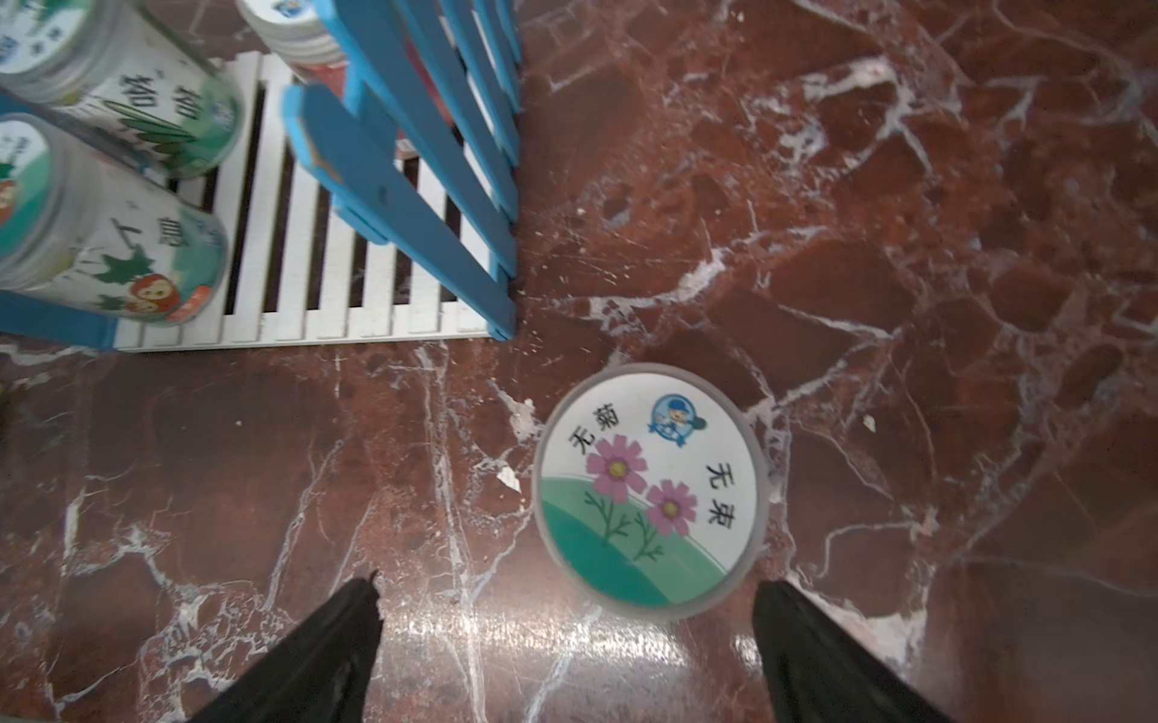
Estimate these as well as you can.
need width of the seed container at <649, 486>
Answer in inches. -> 3 inches
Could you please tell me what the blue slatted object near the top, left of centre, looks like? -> A small picket fence
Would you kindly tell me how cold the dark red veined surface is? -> Sorry, the photo can't show that.
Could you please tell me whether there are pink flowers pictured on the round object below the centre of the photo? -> Yes, pink flowers are pictured on it.
